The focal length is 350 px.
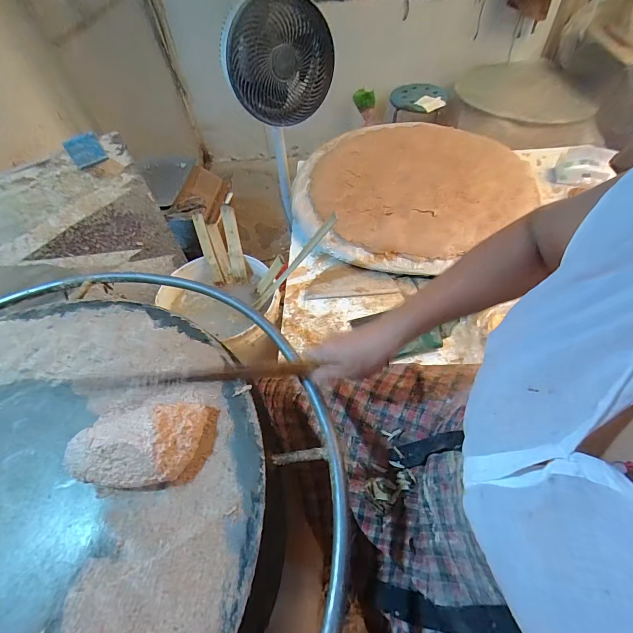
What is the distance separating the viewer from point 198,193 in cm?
137.3

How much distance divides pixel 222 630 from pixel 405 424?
33.2 cm

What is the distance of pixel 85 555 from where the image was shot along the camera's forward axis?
374 millimetres

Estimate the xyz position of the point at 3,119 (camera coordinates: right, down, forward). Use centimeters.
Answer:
(-88.9, -56.2, 100.2)

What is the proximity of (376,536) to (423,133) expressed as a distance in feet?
3.62

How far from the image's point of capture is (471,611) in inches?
14.06

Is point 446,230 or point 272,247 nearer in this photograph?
point 446,230

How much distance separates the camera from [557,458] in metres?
0.23

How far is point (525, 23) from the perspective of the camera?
168.6 centimetres

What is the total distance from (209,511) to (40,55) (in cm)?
145.7

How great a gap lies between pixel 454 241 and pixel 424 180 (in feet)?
0.85

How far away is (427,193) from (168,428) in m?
0.87

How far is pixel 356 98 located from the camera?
6.242 ft

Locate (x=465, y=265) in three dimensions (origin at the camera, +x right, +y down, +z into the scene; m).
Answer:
(0.181, -0.062, 0.419)

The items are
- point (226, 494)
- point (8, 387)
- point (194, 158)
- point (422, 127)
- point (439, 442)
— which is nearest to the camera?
point (226, 494)

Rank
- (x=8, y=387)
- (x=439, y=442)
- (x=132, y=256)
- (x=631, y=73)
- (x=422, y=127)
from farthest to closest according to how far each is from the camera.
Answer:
(x=631, y=73), (x=422, y=127), (x=132, y=256), (x=8, y=387), (x=439, y=442)

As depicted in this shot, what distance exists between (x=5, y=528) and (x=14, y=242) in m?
0.61

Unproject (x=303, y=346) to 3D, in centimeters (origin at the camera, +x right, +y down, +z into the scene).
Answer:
(-2.6, 6.2, 74.0)

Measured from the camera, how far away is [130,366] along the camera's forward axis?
0.51 m

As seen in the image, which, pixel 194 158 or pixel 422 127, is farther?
pixel 194 158

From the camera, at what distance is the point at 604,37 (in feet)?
5.03

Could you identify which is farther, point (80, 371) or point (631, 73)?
point (631, 73)

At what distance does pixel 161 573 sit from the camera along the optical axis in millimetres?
361
